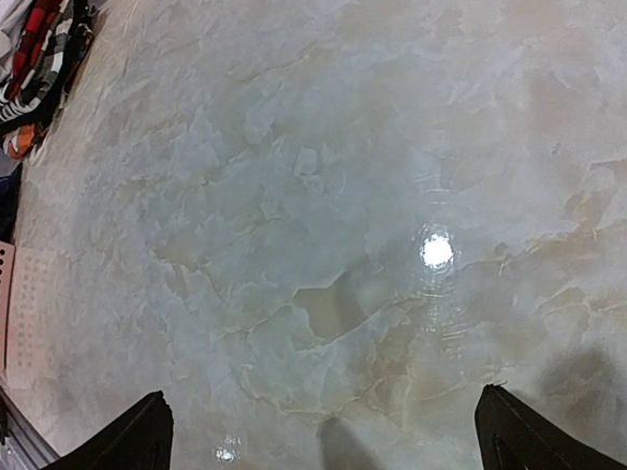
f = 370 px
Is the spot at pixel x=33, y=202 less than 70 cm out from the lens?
yes
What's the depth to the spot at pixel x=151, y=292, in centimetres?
It's roughly 23.4 cm from the lens.
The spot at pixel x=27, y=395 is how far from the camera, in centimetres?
The spot at pixel x=27, y=395 sits about 32.8 cm away.
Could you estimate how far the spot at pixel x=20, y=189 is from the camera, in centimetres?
That's 48.3 cm.
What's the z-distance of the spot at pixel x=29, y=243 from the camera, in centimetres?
The spot at pixel x=29, y=243 sits about 39.9 cm away.
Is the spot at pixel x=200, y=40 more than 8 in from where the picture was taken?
yes
